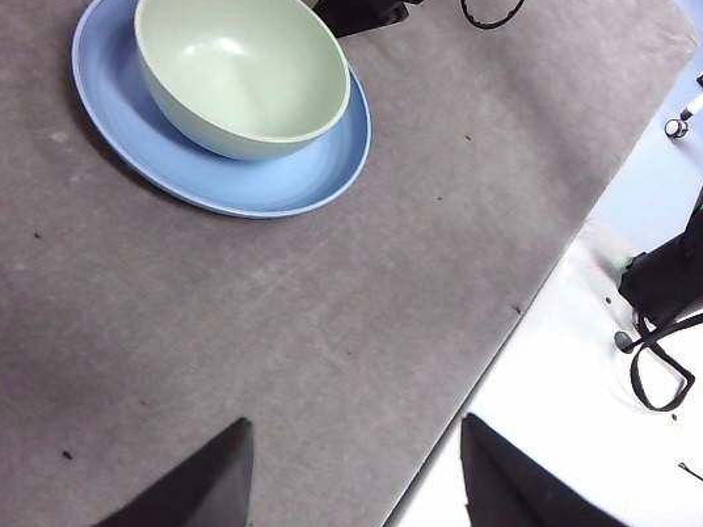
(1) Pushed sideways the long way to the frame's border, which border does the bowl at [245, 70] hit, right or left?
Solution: Right.
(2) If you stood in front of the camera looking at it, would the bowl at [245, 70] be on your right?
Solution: Yes.
